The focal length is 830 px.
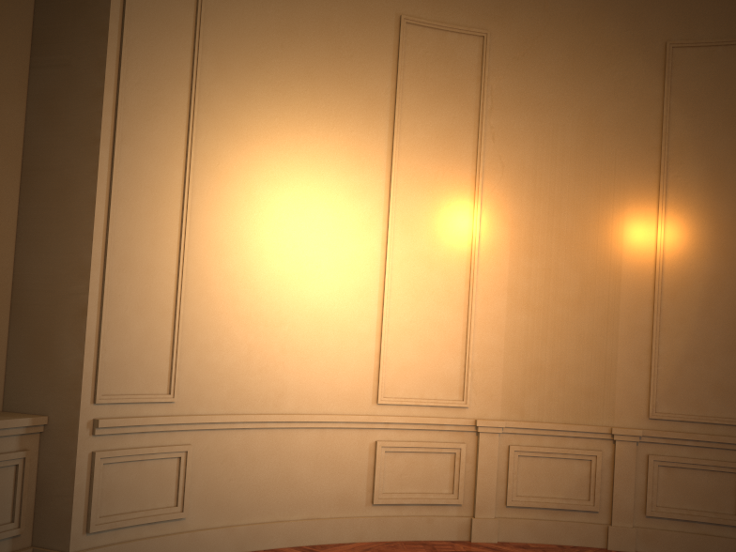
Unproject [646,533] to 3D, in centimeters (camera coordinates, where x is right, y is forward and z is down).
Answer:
(202, 594, 187)

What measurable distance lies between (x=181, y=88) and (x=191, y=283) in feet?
3.86

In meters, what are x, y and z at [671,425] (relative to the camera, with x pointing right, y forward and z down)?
(2.22, 6.00, 1.09)

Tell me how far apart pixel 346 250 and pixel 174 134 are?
1.45 meters

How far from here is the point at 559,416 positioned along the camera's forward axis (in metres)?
6.13

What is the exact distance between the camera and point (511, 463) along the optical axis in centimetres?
606

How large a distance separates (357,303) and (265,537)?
170 cm

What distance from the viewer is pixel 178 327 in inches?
199

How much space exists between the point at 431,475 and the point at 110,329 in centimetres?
258

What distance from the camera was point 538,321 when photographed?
20.3ft

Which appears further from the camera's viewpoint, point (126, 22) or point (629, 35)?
point (629, 35)

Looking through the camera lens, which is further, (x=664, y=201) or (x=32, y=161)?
(x=664, y=201)

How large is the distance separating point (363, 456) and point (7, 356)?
2438 millimetres

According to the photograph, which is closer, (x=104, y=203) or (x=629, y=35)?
(x=104, y=203)

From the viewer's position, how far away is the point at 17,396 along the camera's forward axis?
15.3 feet

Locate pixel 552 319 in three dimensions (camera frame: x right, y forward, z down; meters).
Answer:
(1.38, 6.19, 0.33)

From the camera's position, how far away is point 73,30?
15.7ft

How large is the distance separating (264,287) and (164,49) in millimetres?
1588

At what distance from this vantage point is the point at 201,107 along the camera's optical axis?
522 cm

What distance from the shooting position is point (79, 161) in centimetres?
468

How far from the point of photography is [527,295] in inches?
244
